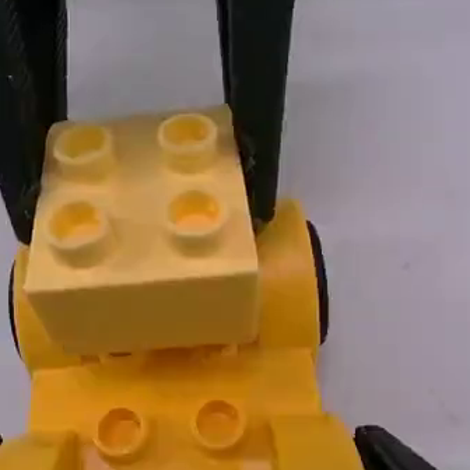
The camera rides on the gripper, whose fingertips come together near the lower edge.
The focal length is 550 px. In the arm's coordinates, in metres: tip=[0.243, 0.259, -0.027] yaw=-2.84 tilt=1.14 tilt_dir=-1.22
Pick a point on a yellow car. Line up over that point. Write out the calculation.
Yellow car: pixel (169, 388)
Spot straight below the gripper: (181, 462)
Offset right in the image ≈ -0.001 m
Offset up in the image ≈ 0.011 m
Image right, in the arm's axes = (cos(yaw), sin(yaw)) = (cos(-2.84), sin(-2.84)) = (-0.955, -0.297)
Image up, in the arm's axes = (-sin(yaw), cos(yaw)) = (0.297, -0.955)
Move = offset right · image right + offset up · image up = -0.001 · (-0.955, -0.297) + 0.011 · (0.297, -0.955) = (0.004, -0.010) m
Target = tip + move = (0.243, 0.259) + (0.004, -0.010) = (0.247, 0.249) m
Distance to move = √(0.004² + (-0.010)²) = 0.011 m
Lined up before the move (within 0.02 m)? 0.011 < 0.02, so yes
